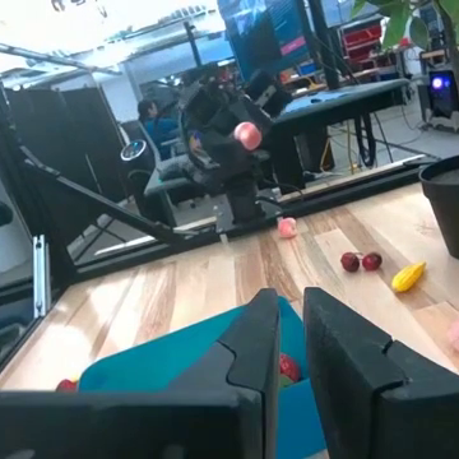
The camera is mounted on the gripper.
Tell me which way, left or right, the TCP should go for the red cherry @ <349, 263>. Use a full sentence.
Answer: Measured against the claw, the red cherry @ <349, 263> lies right.
For this image, determine the depth of the red cherry @ <349, 263>. Use a full sentence.
Answer: From the viewpoint of this photo, the red cherry @ <349, 263> is 51.3 centimetres away.
